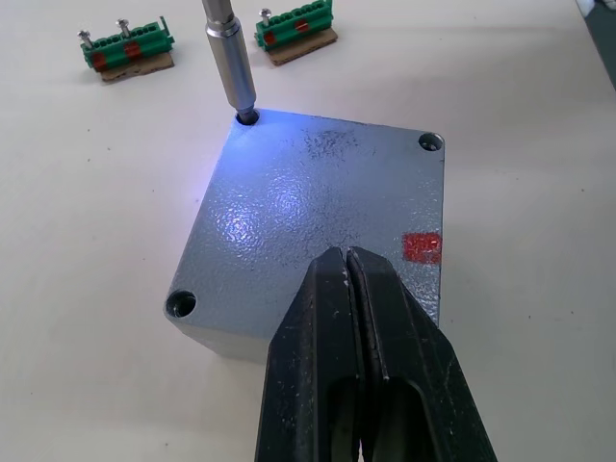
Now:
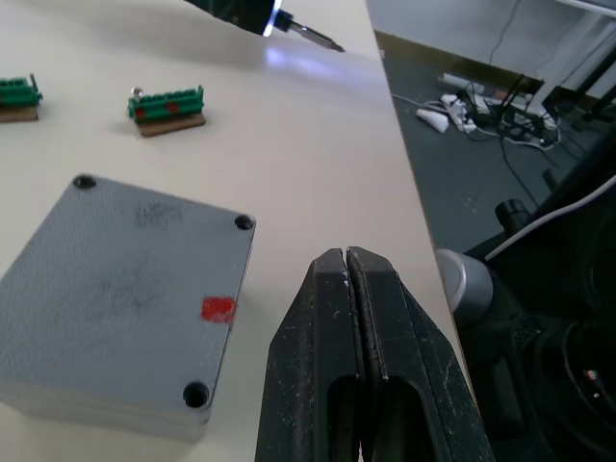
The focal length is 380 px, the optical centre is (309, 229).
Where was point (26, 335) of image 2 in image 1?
[229, 285]
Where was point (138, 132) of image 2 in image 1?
[269, 61]
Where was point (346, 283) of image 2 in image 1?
on the gripper
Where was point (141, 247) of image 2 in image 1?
[321, 182]
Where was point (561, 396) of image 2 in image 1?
out of view
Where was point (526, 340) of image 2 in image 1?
out of view
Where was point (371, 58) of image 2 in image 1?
out of view
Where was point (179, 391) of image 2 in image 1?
hidden
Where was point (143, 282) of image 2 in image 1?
[333, 221]
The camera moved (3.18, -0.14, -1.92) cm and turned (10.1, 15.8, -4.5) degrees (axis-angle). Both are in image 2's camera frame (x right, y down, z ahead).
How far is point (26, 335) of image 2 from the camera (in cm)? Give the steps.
Match in image 1: (229, 285)
Lens distortion: small
With the camera's turn undone = (229, 285) rotated by (-10.1, -15.8, 4.5) degrees = (95, 355)
Shift in x = 95 - 26 = 69 px
Pixels from centre = 95 - 309 = -214 px
Depth = (focal length * move right - pixels from centre * move ahead) / shift = (380 * 3.18 - (-214) * (-1.92)) / 69 = (1208.4 - 410.88) / 69 = 797.52 / 69 = 11.6 cm
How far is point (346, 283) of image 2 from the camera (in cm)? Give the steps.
Match in image 1: it moves with the camera, so can't triangulate
Depth ~ 7.6 cm
